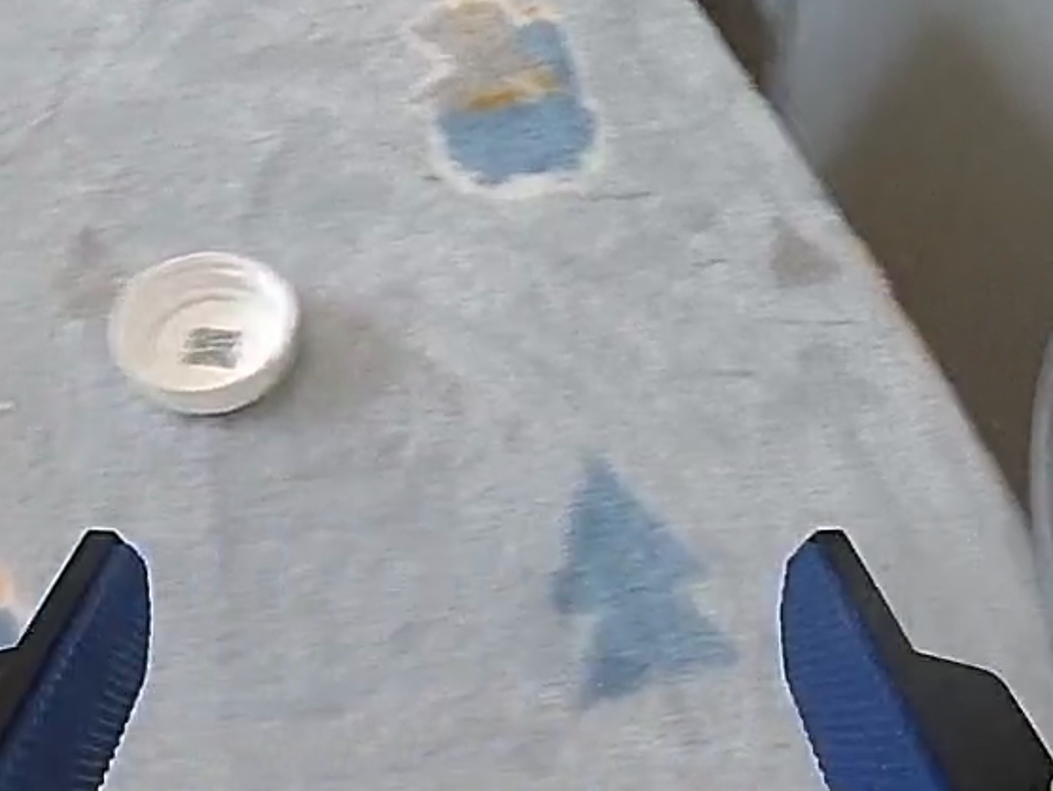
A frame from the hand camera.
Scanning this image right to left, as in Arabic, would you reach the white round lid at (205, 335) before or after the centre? After
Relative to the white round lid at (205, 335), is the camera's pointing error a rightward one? Yes
